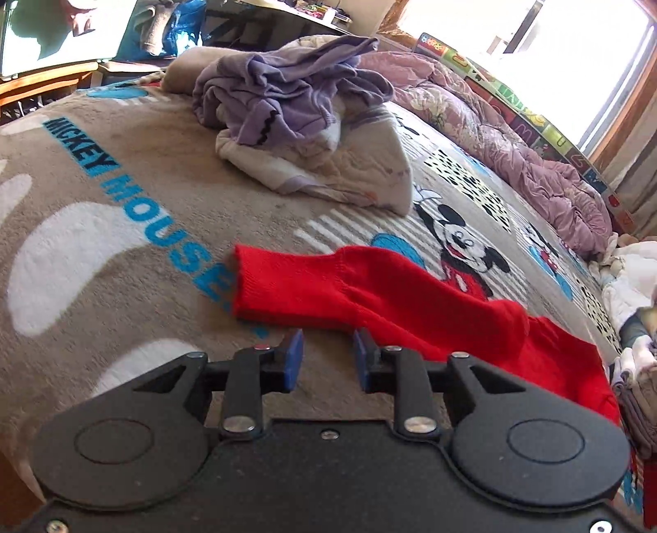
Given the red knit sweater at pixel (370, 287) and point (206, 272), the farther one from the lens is the red knit sweater at pixel (370, 287).
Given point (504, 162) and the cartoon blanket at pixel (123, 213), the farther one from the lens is point (504, 162).
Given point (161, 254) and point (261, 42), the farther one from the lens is point (261, 42).
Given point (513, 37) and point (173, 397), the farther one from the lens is point (513, 37).
